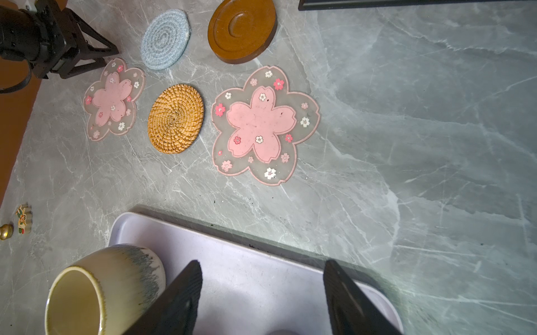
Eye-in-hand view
(1) Given the pink flower coaster at pixel (x=265, y=119), is the rattan coaster at pixel (x=176, y=115) left or right of it in the image?
Solution: left
(2) Does moving the gripper forward 600mm result in the fingertips stopping short of the rattan coaster at pixel (x=176, y=115)? Answer yes or no.
Solution: no
